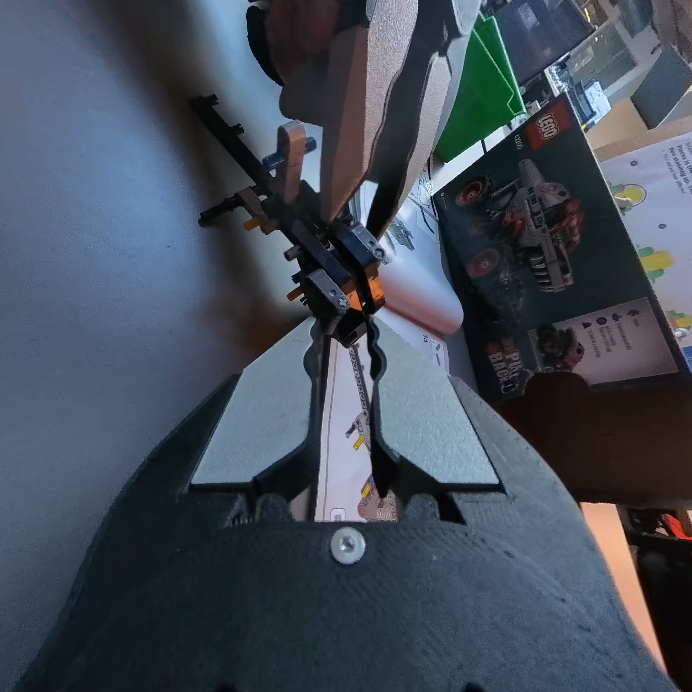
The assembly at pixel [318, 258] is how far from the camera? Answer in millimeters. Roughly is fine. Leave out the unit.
131
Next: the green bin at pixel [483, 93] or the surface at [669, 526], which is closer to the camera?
green bin at pixel [483, 93]
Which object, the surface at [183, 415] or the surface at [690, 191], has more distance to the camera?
surface at [690, 191]
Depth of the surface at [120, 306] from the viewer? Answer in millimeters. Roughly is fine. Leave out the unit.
125
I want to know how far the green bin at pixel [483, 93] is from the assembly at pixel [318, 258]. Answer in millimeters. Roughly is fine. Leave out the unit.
361
